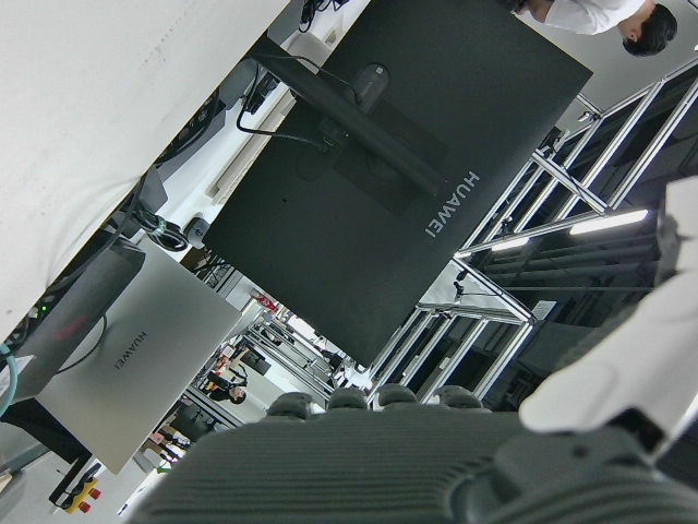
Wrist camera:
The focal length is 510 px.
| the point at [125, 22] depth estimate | 34 cm |
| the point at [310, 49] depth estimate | 86 cm |
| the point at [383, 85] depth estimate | 72 cm |
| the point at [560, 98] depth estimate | 71 cm |
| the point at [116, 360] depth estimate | 82 cm |
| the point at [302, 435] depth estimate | 11 cm |
